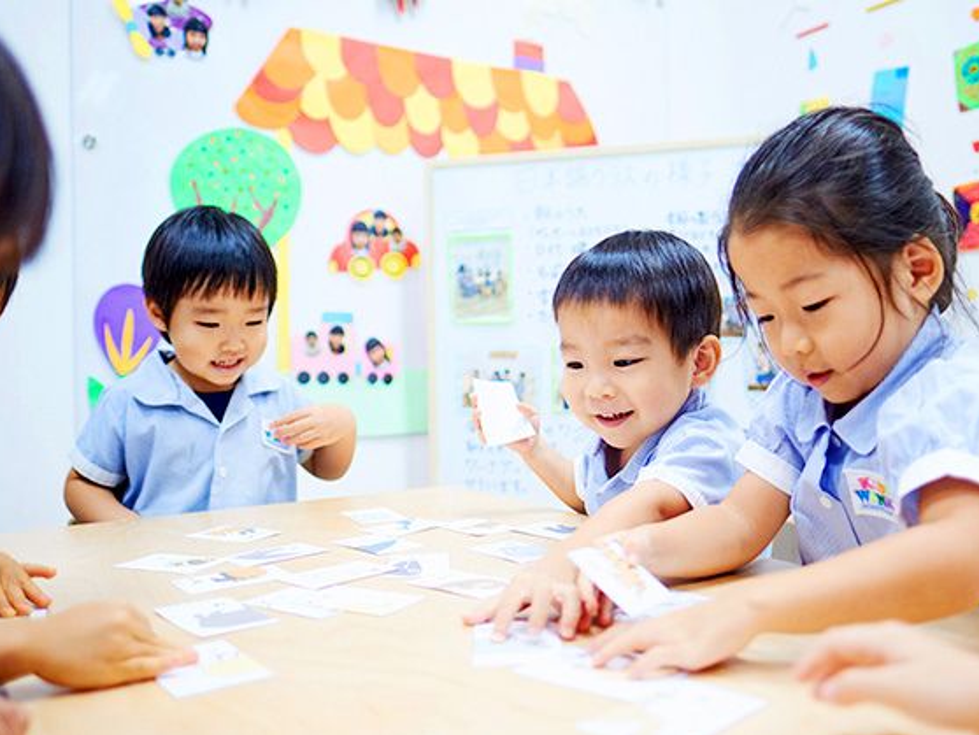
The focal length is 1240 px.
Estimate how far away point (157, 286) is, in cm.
182.9
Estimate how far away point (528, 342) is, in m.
2.593
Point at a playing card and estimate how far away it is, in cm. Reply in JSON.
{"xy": [213, 616], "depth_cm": 112.0}
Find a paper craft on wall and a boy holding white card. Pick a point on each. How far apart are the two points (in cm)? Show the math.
Paper craft on wall: at (406, 102), depth ≈ 263.4 cm
Boy holding white card: at (630, 411), depth ≈ 148.1 cm
Gap across the image ≈ 70.0 cm
Depth gap = 263.4 - 148.1 = 115.3 cm
Total distance = √(gap across the image² + depth gap²) = √(70.0² + 115.3²) = 134.9 cm
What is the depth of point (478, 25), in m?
2.724
